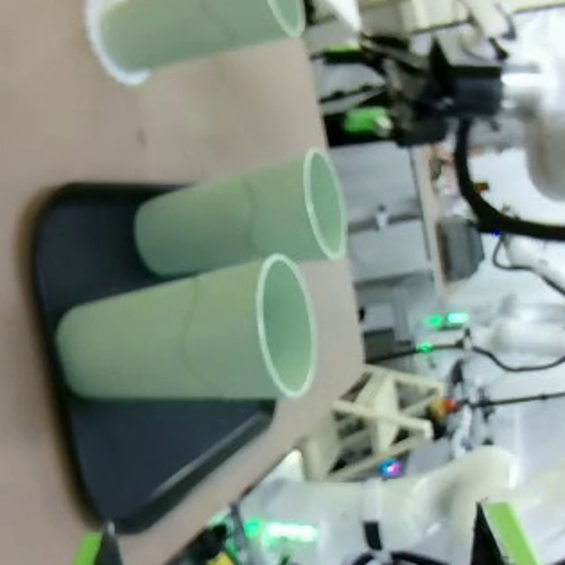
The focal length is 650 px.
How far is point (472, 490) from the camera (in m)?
0.878
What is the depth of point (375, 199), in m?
2.657
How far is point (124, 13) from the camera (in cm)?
51.5
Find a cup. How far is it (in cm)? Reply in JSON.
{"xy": [226, 334], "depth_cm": 36.5}
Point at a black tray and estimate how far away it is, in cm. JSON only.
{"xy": [142, 452], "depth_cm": 50.5}
